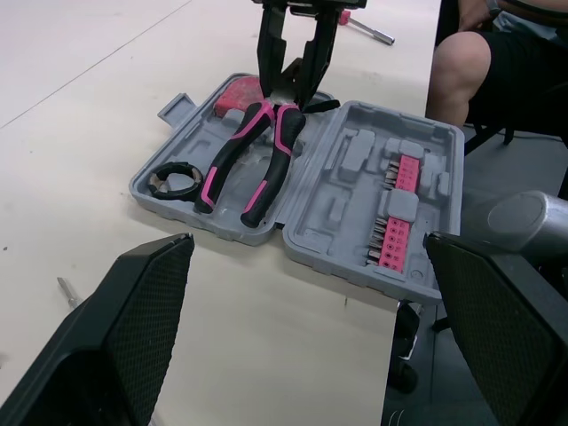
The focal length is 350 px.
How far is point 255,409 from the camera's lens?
0.623ft

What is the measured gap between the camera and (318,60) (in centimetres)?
25.9

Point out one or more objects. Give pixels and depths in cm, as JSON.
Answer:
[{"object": "pink-and-black-handled pliers", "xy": [271, 169], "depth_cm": 24.8}]

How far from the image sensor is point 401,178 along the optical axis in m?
0.287

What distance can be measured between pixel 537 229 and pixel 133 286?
40.6 cm

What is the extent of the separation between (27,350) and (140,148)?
18.6 cm

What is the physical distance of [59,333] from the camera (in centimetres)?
5.9

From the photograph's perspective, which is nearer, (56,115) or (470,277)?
(470,277)

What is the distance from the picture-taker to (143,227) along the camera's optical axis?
0.866 feet

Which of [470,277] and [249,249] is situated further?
[249,249]

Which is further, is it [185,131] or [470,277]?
[185,131]

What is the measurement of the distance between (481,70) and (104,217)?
0.868 metres

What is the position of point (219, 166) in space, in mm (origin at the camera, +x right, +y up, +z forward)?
(-45, 35, 252)

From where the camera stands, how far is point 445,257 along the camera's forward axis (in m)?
0.091

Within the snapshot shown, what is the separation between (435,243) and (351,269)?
0.130 metres

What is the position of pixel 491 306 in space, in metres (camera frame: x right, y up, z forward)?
(0.043, -0.019, 0.071)

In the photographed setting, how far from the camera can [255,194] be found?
245 mm

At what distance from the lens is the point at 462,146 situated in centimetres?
32.0
